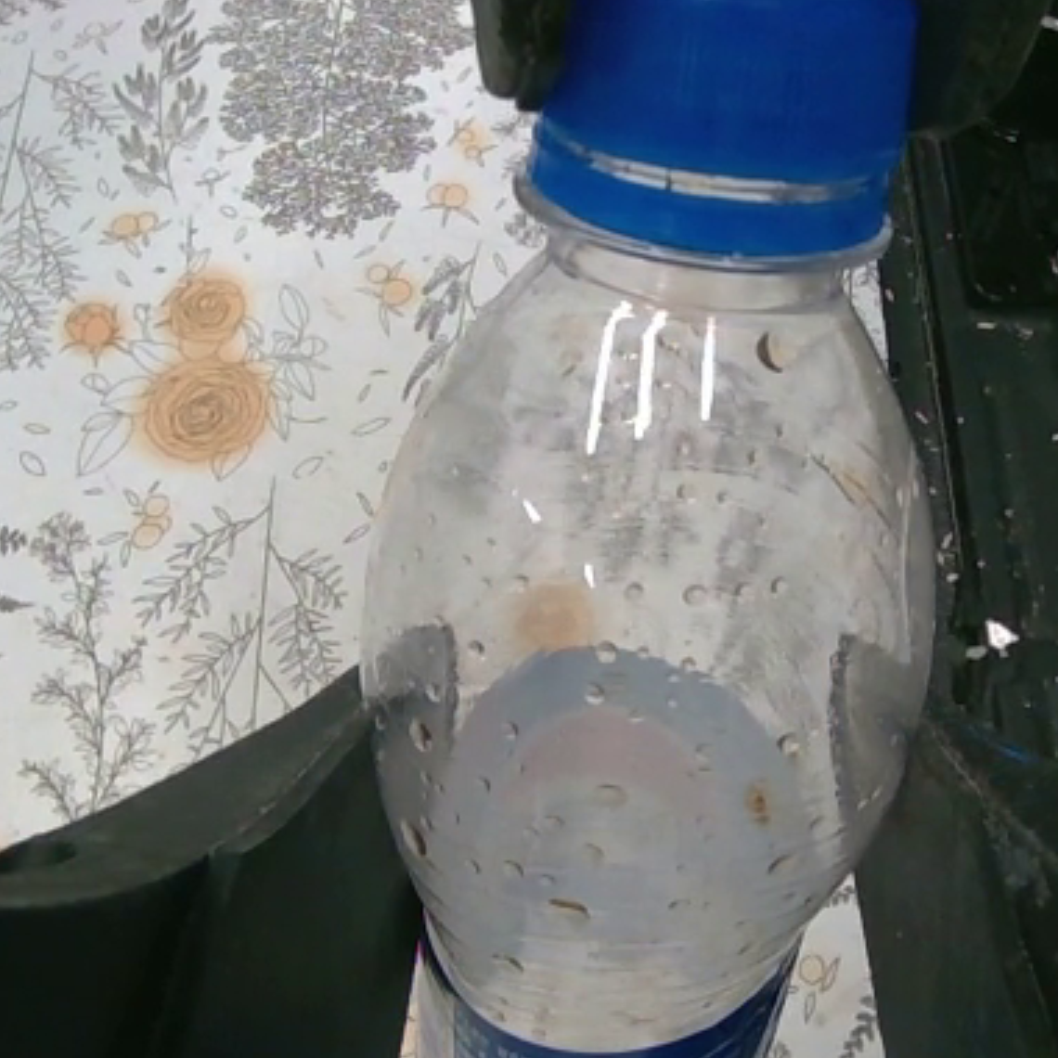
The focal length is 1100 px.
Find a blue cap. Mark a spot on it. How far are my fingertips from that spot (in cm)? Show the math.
Where the fingertips would meet: pixel (644, 660), depth ≈ 14.9 cm
Blue cap: pixel (722, 115), depth ≈ 7.7 cm
Ahead = object depth - fingertip depth = 7.7 - 14.9 = -7.2 cm
Right of the fingertips ≈ 0.6 cm
Down from the fingertips ≈ -4.7 cm
Total distance = √(ahead² + right² + down²) = √((-7.2)² + 0.6² + (-4.7)²) = 8.6 cm
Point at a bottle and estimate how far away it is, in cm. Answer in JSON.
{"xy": [655, 561], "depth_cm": 9.2}
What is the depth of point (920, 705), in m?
0.112
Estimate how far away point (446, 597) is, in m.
0.097
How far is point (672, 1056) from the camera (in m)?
0.113
